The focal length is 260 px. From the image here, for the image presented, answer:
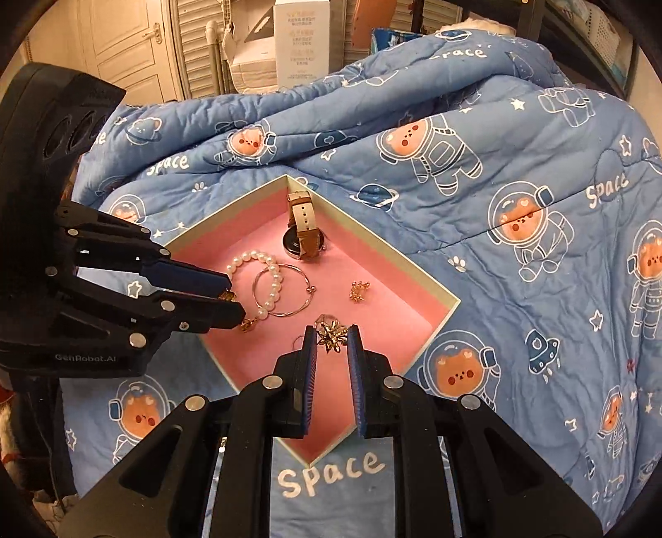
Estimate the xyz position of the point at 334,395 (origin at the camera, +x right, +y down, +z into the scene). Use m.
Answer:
(0.003, 0.095, 0.171)

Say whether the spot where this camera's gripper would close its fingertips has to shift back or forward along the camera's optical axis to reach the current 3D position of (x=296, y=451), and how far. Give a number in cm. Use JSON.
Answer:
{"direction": "back", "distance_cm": 2.1}

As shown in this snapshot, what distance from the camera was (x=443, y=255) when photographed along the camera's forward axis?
0.812 feet

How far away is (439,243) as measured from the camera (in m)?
0.254

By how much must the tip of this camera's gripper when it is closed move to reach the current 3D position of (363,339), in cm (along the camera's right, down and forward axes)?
(2.5, 2.1, 6.8)

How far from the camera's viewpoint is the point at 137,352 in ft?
0.224

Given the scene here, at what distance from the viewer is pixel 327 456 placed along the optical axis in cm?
14.3

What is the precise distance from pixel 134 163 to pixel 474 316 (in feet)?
1.501

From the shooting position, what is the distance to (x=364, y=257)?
22.5 cm

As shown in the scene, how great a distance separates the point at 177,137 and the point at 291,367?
1.103 ft

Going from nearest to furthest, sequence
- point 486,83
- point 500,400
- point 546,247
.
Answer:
point 500,400 → point 546,247 → point 486,83

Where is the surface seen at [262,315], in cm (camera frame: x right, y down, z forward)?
(-5.7, 4.0, 20.3)

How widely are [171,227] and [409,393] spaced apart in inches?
11.24

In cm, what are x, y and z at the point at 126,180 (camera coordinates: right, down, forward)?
(-30.0, -12.7, 26.9)

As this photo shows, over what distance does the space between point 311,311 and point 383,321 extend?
0.198 ft

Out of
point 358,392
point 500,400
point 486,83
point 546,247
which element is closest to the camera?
point 358,392

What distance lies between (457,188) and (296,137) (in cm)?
19.3

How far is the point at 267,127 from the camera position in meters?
0.278

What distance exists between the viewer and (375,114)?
0.255 meters

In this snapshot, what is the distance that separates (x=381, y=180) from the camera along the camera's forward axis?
10.67 inches

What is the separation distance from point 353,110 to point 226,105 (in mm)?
174

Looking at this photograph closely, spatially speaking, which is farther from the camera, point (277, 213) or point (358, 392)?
point (277, 213)

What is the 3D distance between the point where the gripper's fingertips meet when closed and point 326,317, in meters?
0.077

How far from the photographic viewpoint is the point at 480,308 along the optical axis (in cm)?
21.2

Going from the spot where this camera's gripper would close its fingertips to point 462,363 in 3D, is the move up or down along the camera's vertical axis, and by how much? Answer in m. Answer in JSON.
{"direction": "down", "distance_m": 0.045}

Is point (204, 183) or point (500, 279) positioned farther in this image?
point (204, 183)
